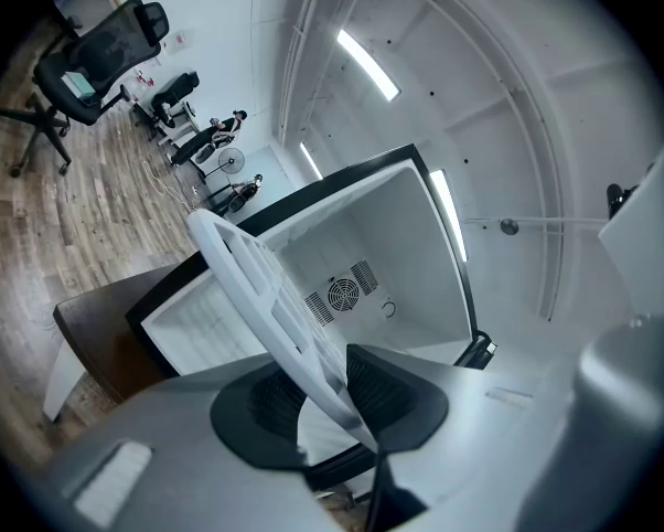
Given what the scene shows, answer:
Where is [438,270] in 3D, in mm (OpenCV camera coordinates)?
(186, 8, 264)

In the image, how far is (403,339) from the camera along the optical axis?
380 millimetres

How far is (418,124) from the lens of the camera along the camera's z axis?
70.72 inches

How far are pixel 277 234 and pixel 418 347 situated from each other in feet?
1.228

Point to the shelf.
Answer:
(250, 282)

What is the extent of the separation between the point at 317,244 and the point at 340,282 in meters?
0.104

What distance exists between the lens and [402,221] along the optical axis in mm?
273

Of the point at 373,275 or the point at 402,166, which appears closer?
the point at 402,166

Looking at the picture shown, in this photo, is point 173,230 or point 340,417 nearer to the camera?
point 340,417

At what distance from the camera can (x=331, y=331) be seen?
0.399 metres

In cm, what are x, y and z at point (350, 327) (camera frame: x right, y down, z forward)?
(4.7, 15.7, 41.1)

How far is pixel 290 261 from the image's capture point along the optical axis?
356 mm

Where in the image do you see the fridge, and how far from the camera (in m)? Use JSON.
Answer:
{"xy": [399, 244], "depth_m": 0.311}

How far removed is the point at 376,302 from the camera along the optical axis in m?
0.426

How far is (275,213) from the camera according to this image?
155mm

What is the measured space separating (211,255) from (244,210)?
4618 mm

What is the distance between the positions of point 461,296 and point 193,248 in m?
2.462

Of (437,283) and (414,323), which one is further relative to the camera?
(414,323)

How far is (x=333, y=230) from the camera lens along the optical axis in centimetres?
37.6
